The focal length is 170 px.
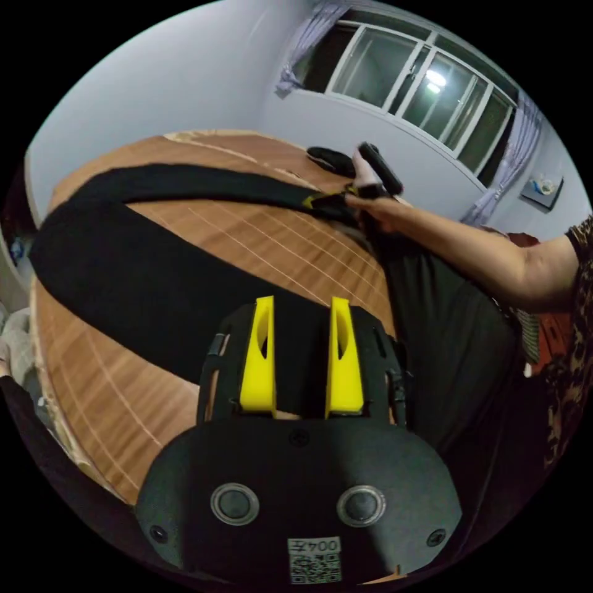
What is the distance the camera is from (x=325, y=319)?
27.8 centimetres

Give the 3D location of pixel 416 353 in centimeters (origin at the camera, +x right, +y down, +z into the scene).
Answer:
(20.7, 9.1, 25.7)

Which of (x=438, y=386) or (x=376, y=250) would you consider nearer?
(x=438, y=386)

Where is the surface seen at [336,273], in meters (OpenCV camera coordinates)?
(0.078, -0.057, 0.347)

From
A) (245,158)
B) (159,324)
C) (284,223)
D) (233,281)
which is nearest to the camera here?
(159,324)

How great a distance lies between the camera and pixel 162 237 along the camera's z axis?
10.07 inches

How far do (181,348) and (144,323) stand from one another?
0.219ft

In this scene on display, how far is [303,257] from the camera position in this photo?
0.34 meters

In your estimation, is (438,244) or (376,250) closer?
(438,244)

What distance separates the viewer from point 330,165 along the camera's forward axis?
31.86 inches

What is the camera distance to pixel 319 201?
0.41 meters

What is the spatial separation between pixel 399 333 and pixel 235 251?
0.35 m

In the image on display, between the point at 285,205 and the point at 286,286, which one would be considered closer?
the point at 286,286

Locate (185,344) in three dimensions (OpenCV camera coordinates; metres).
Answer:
(-0.143, 0.055, 0.189)

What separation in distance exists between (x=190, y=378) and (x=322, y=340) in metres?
0.19

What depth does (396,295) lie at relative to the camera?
0.35 m

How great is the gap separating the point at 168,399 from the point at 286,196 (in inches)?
20.04

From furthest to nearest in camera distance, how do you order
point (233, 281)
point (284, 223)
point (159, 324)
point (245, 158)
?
point (245, 158), point (284, 223), point (233, 281), point (159, 324)

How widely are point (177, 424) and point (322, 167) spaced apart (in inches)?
46.35

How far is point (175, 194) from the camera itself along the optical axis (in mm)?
318

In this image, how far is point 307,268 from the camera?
32.9 cm

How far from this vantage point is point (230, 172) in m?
0.43

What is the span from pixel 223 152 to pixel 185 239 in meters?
0.66
